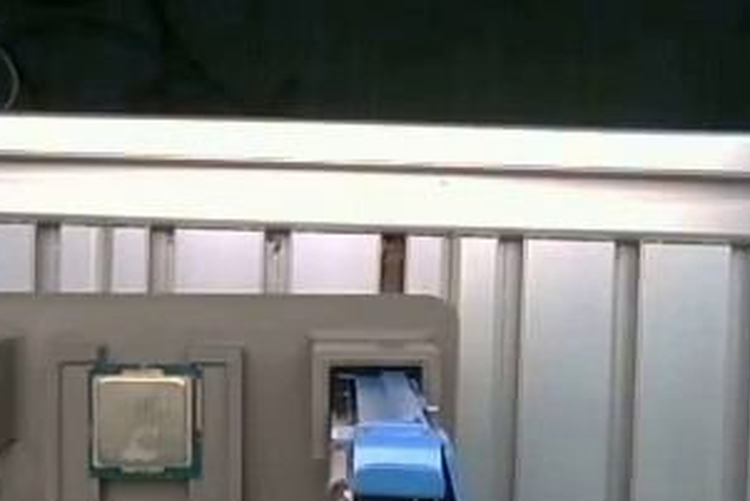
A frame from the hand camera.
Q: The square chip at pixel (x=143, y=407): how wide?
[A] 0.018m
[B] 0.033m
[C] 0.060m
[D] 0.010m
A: B
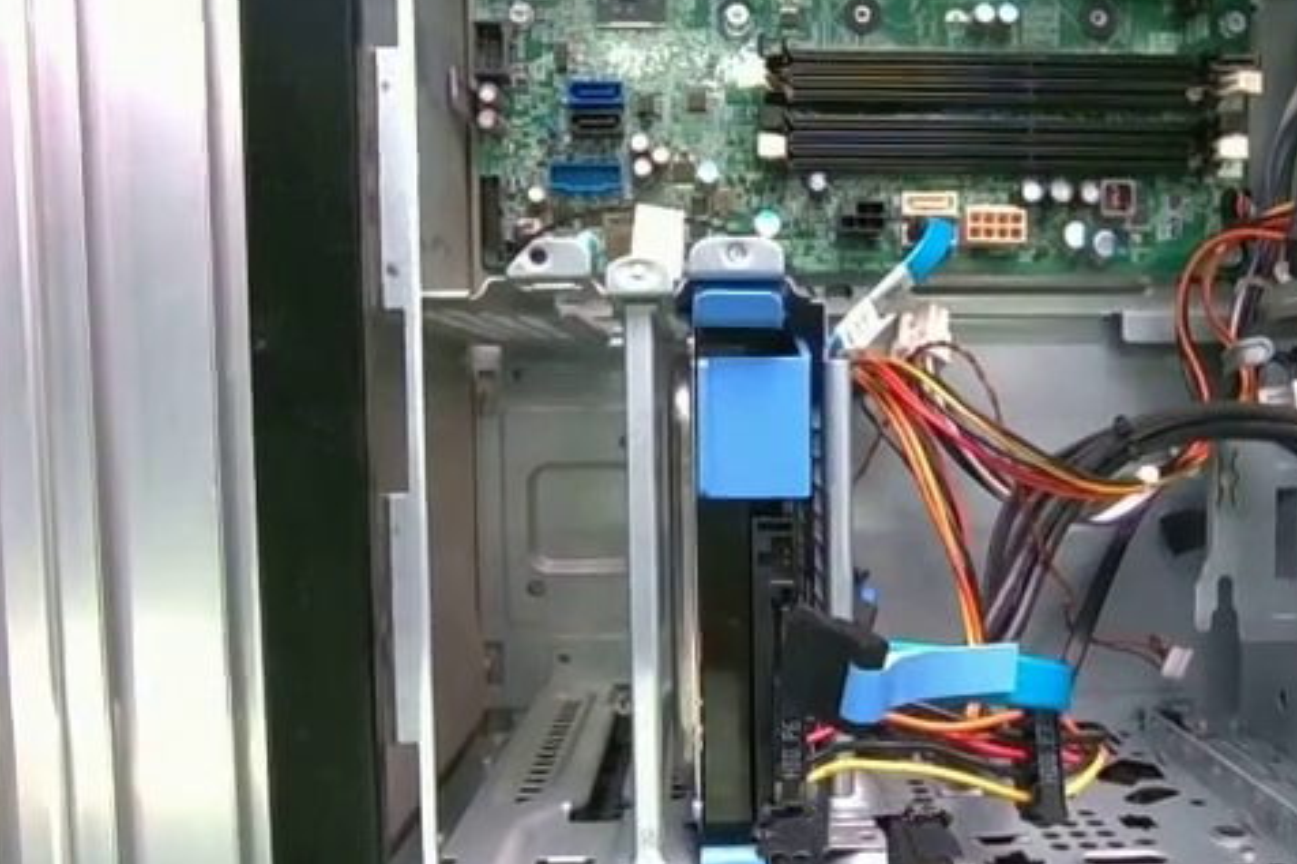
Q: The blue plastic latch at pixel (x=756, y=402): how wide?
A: 0.021m.
